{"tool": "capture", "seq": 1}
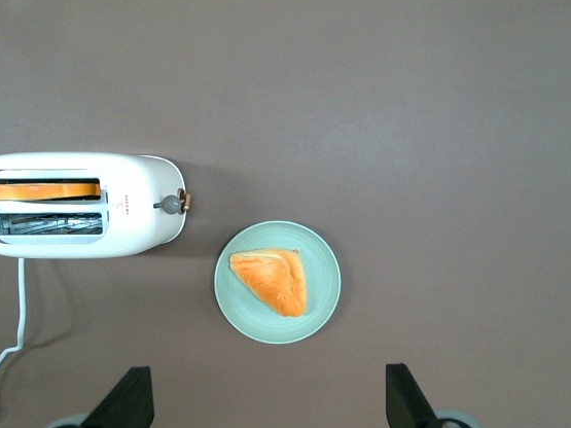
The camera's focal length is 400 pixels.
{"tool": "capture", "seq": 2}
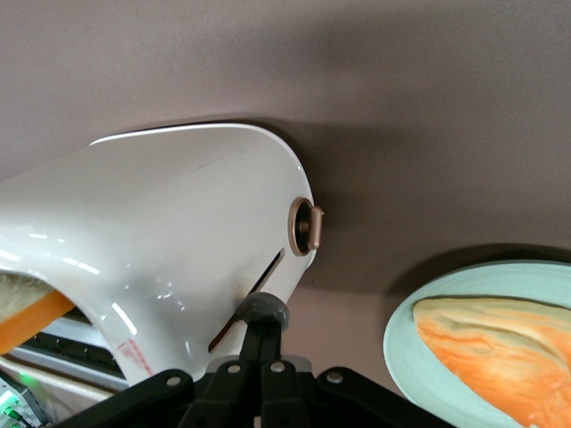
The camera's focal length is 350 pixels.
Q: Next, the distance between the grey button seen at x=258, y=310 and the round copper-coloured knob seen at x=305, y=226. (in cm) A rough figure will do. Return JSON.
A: {"value_cm": 9}
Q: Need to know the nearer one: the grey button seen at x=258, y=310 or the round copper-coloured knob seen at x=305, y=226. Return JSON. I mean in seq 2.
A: {"value": "grey button"}
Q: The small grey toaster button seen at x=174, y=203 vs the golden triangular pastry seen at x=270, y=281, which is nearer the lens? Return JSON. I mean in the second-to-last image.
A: {"value": "small grey toaster button"}
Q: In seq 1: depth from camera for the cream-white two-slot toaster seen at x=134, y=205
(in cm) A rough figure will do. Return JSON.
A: {"value_cm": 48}
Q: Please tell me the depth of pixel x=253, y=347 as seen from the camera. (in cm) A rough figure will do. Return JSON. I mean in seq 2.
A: {"value_cm": 13}
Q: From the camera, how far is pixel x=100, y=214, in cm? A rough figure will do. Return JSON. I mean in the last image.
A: {"value_cm": 15}
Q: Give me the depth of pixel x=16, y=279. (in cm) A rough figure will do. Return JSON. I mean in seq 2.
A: {"value_cm": 18}
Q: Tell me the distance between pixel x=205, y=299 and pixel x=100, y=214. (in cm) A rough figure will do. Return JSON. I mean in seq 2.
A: {"value_cm": 6}
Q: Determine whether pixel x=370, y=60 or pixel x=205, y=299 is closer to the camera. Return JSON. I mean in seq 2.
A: {"value": "pixel x=205, y=299"}
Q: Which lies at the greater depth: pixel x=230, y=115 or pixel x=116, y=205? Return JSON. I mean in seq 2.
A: {"value": "pixel x=230, y=115"}
